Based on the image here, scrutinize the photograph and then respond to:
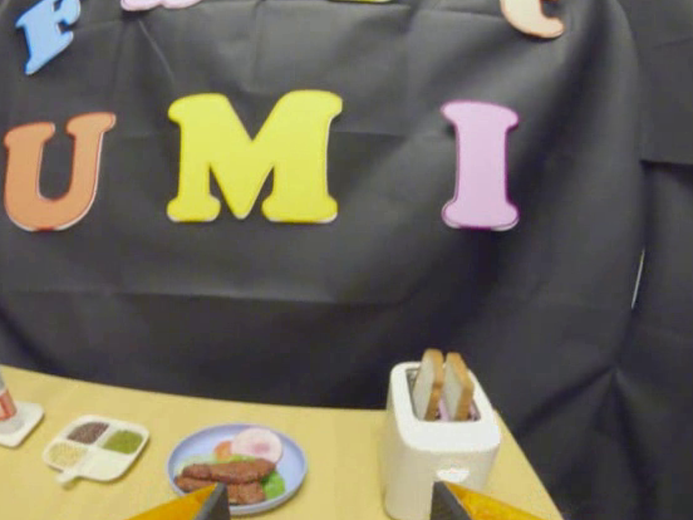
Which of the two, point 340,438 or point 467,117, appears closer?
point 340,438

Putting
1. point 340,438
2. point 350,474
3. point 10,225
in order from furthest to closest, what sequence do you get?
point 10,225
point 340,438
point 350,474

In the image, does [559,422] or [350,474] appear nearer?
[350,474]

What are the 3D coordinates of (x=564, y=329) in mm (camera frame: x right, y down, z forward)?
(493, 164, 807)

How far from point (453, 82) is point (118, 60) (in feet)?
2.461

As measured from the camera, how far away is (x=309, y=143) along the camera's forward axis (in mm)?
767

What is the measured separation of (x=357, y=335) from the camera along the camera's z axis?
0.801 meters

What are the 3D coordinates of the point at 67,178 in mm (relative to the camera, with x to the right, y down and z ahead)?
(-621, -236, 735)

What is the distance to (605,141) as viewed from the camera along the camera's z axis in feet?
2.439

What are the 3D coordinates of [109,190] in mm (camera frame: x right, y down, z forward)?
(-497, -188, 745)

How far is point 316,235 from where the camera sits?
0.782 meters

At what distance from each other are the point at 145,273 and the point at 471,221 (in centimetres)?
67.7

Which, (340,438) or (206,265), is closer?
(340,438)

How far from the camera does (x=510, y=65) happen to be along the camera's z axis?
0.755 m

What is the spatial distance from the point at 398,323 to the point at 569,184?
0.521 metres

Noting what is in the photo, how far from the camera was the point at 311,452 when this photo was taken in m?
0.553

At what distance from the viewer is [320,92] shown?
0.755 m

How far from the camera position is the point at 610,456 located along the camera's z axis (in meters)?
0.731

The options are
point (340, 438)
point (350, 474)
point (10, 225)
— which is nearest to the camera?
point (350, 474)

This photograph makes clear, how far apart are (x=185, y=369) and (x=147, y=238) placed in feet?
1.084

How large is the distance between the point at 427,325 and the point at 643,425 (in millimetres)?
589

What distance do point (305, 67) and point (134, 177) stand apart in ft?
1.425

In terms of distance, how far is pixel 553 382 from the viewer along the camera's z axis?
0.818 meters
